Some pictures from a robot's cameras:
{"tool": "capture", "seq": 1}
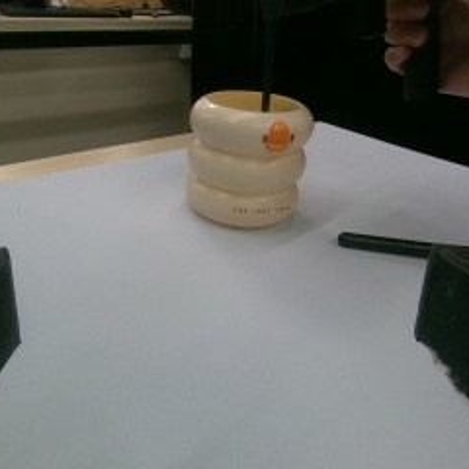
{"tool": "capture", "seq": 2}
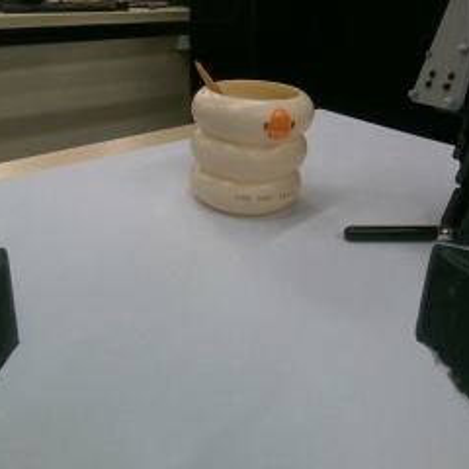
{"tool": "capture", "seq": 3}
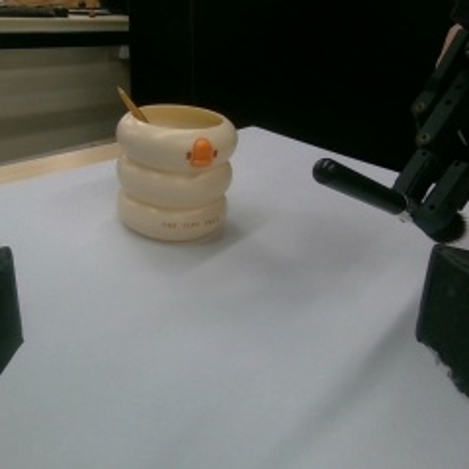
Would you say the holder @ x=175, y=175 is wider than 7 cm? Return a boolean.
True
